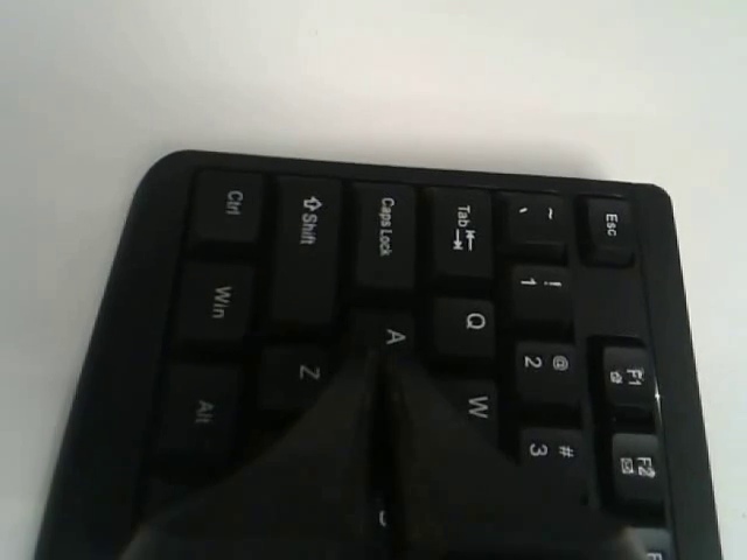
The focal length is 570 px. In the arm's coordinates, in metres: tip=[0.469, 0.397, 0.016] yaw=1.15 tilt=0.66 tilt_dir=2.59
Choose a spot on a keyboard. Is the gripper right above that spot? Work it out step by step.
Keyboard: pixel (532, 288)
Where the gripper would land: (367, 420)
Error right in the picture ≈ 0.037 m
Error up in the picture ≈ 0.031 m
Picture right, in the arm's axes = (cos(yaw), sin(yaw)) = (cos(1.15), sin(1.15)) = (0.408, 0.913)
Picture up, in the arm's axes = (-sin(yaw), cos(yaw)) = (-0.913, 0.408)
Move = error right * picture right + error up * picture up = 0.037 * (0.408, 0.913) + 0.031 * (-0.913, 0.408) = (-0.013, 0.046) m
New position = tip + move = (0.469, 0.397) + (-0.013, 0.046) = (0.456, 0.443) m
Length of the move = sqrt((-0.013)^2 + 0.046^2) = 0.048 m
Lined up (within 0.02 m)? 0.048 >= 0.02, so no
